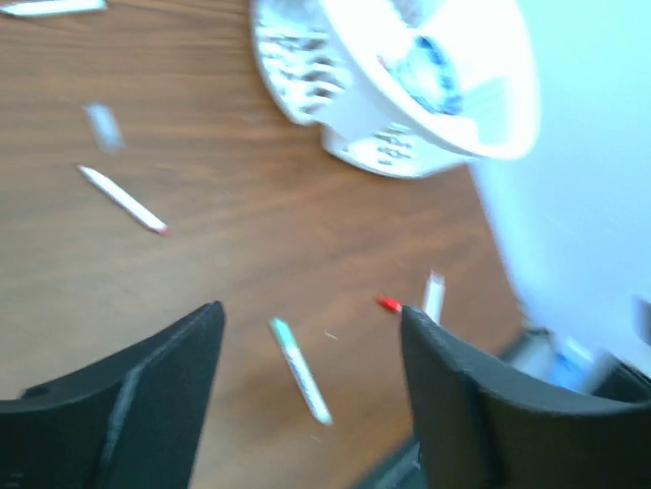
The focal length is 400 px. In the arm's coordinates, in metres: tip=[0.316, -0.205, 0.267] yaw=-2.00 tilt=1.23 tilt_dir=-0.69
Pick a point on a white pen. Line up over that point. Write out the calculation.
White pen: pixel (105, 183)
Where the gripper would land: (148, 346)
Error right in the image: about -0.056 m
Error up in the image: about 0.137 m
Image right, in the arm's axes = (cos(yaw), sin(yaw)) = (cos(-2.00), sin(-2.00)) = (-0.416, -0.909)
Image up, in the arm's axes = (-sin(yaw), cos(yaw)) = (0.909, -0.416)
Move = error right * image right + error up * image up = -0.056 * (-0.416, -0.909) + 0.137 * (0.909, -0.416) = (0.148, -0.006) m
Goal = tip + move = (0.316, -0.205) + (0.148, -0.006) = (0.464, -0.211) m
Length of the move = sqrt(0.148^2 + (-0.006)^2) = 0.148 m
Lined up before moving (within 0.02 m)? 0.148 >= 0.02, so no
